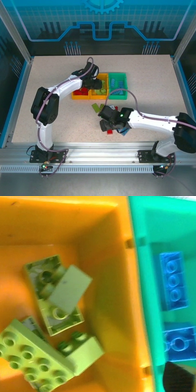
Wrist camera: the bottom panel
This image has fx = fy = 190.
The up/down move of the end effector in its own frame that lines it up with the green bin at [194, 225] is 56 millimetres up.
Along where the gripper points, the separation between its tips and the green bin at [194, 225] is 133 millimetres.
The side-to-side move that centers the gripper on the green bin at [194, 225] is 111 millimetres to the right.
